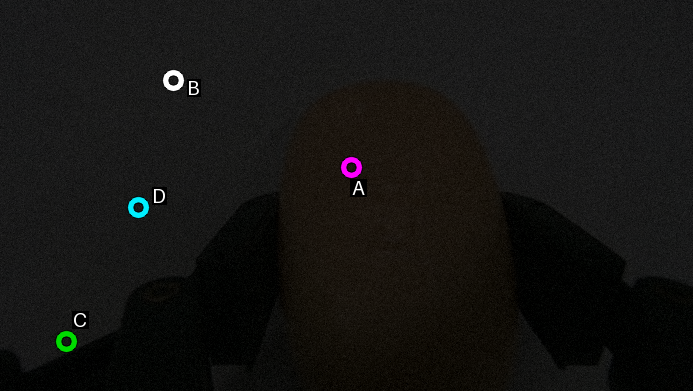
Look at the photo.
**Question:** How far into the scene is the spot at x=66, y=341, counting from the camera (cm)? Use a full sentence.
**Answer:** The camera sees the spot at x=66, y=341 at a depth of 10.2 centimetres.

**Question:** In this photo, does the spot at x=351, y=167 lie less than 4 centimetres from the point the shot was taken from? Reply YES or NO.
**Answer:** NO.

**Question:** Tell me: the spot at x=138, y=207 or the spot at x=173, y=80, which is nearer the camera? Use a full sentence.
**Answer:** Between the spot at x=173, y=80 and the spot at x=138, y=207, the nearer to the camera turns out to be the spot at x=138, y=207.

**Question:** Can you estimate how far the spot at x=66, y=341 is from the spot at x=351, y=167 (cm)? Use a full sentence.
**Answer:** Between the spot at x=351, y=167 and the spot at x=66, y=341, the distance is 9.4 centimetres.

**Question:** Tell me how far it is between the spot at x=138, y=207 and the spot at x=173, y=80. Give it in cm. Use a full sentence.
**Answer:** A straight line from the spot at x=138, y=207 to the spot at x=173, y=80 would be 5.1 centimetres long.

